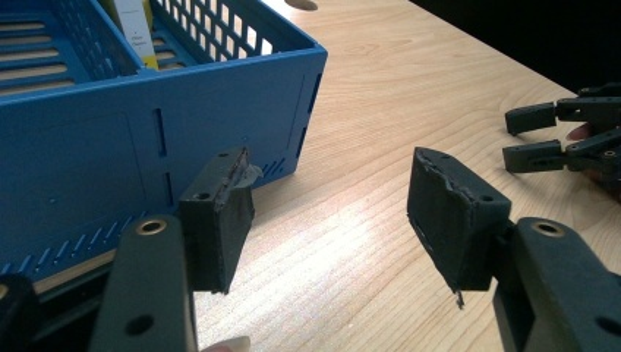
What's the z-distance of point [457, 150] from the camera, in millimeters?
Roughly 289 millimeters.
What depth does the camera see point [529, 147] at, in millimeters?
Looks like 258 millimeters.
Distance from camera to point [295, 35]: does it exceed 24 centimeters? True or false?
false
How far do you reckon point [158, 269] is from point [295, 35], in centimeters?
Estimated: 14.2 centimeters.
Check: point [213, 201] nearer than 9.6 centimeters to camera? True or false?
true
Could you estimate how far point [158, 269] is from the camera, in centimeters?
I'd estimate 6.1 centimeters.
